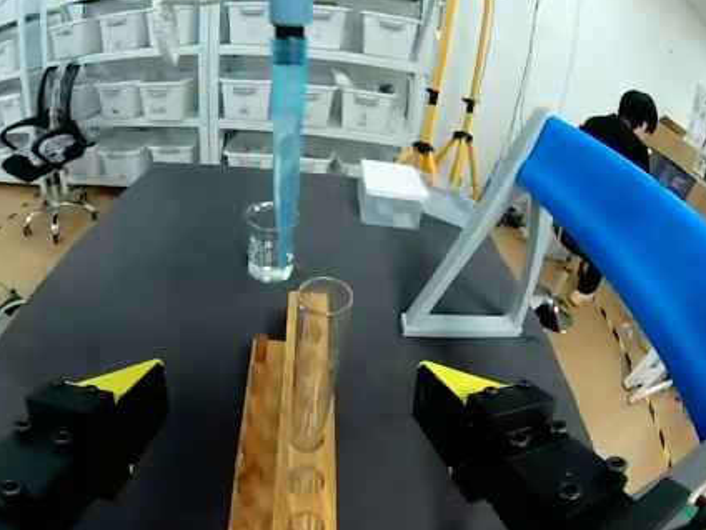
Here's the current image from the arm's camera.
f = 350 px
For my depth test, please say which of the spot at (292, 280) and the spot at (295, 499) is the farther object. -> spot at (292, 280)
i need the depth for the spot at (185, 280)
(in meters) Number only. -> 0.404
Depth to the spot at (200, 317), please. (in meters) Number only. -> 0.365
